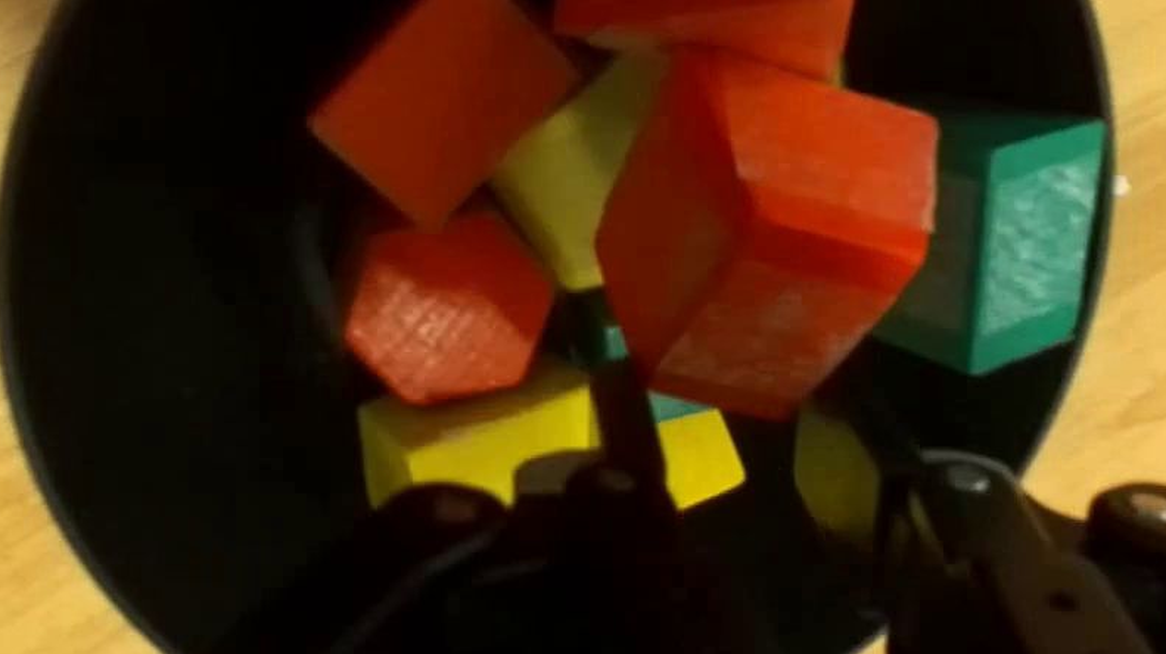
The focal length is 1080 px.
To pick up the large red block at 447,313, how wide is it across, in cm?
3.7 centimetres

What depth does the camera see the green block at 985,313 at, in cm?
17.2 centimetres

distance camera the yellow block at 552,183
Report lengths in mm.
183 millimetres

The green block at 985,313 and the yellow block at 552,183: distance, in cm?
7.3 centimetres

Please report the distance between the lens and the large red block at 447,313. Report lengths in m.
0.191 metres

